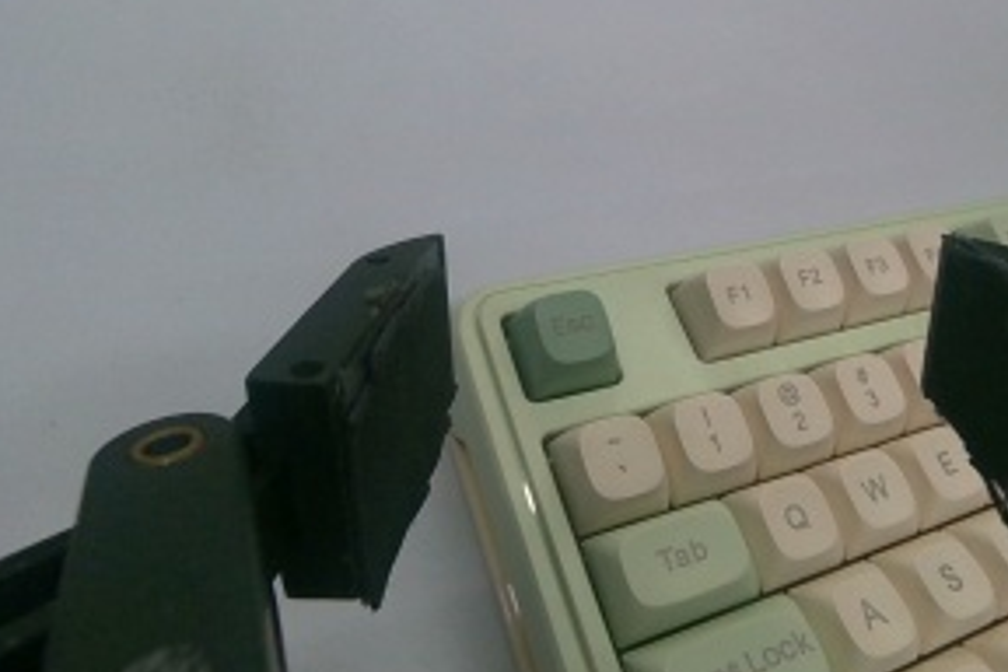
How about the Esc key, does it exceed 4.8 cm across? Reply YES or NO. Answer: NO
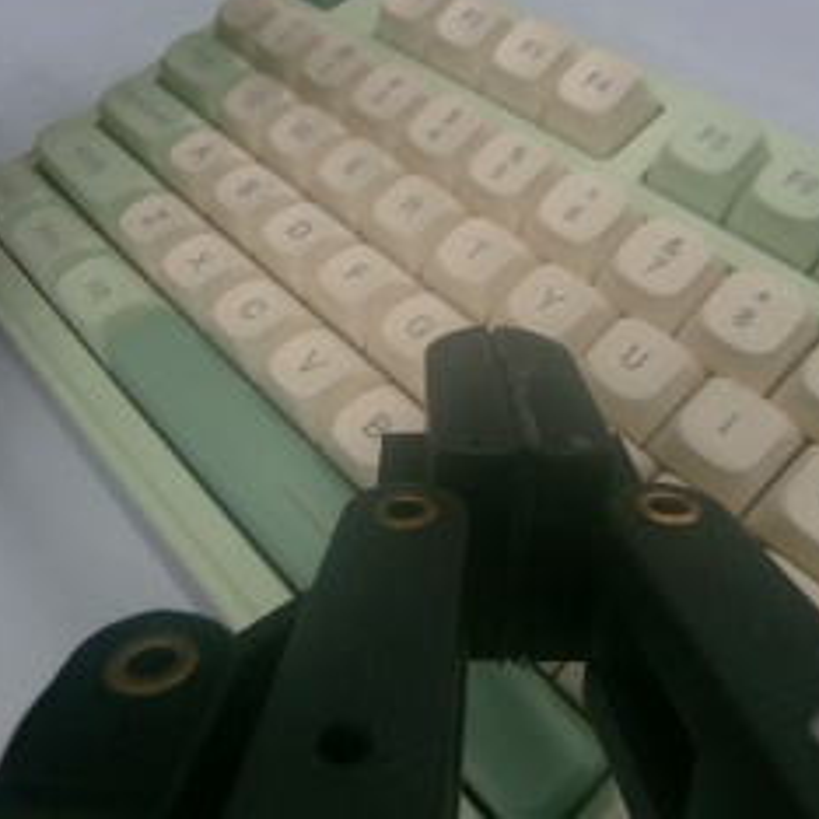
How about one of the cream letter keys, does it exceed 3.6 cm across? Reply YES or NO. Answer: NO
